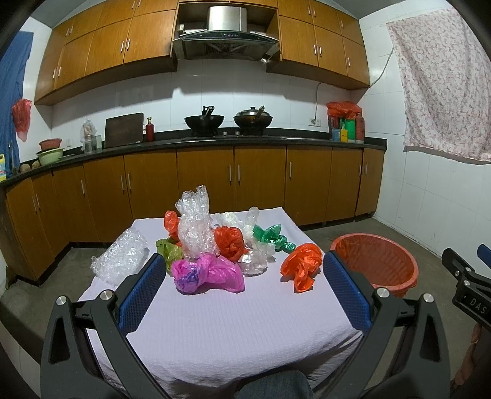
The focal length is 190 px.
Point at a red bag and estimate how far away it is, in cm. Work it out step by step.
Pixel: (229, 242)
Opposite edges: (217, 248), (243, 238)
Span in the image = √((243 − 217)² + (248 − 238)²) = 28 px
Actual span ≈ 5.6 cm
Depth = focal length × actual span ÷ span in the image = 190 × 5.6 ÷ 28 = 38.0 cm
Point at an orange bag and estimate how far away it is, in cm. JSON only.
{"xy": [303, 265], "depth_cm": 33.3}
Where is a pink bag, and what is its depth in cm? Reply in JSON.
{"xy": [208, 272], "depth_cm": 33.2}
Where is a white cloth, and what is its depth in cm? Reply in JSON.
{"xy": [233, 322], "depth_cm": 26.4}
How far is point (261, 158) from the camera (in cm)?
128.3
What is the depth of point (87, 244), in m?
1.252
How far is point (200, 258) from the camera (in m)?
0.351
